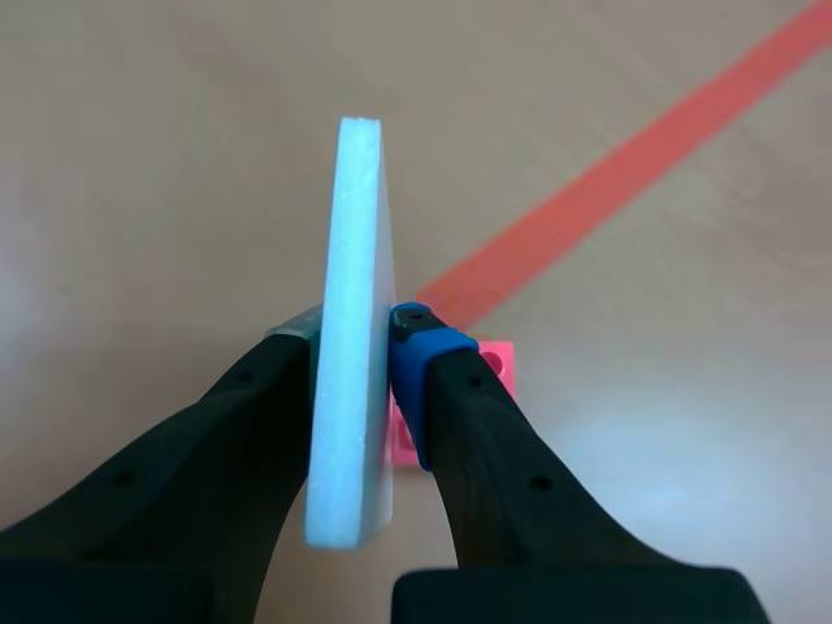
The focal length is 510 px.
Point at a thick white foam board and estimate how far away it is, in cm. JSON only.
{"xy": [351, 477], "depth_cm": 7.2}
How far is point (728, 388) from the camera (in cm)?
17.2
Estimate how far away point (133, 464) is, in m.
0.065
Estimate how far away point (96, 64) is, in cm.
20.1
